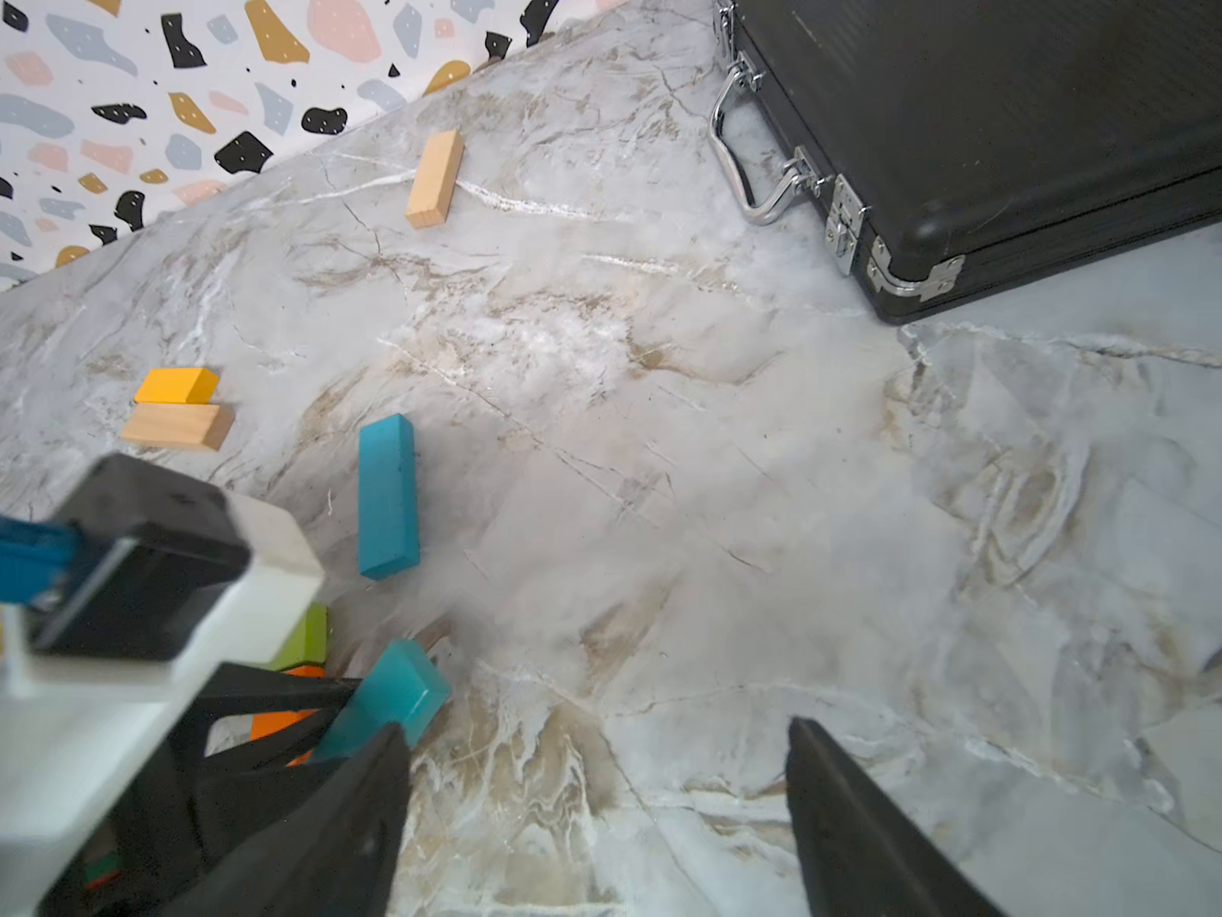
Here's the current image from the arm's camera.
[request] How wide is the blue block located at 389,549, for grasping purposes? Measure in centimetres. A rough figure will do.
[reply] The blue block located at 389,549: about 3 cm.
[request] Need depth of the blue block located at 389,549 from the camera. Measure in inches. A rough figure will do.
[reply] The blue block located at 389,549 sits about 11 in away.
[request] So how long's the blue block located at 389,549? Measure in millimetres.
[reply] It comes to about 91 mm.
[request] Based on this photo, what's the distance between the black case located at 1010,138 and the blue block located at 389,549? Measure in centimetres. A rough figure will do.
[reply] Just about 33 cm.
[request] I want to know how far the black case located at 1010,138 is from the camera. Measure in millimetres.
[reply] About 211 mm.
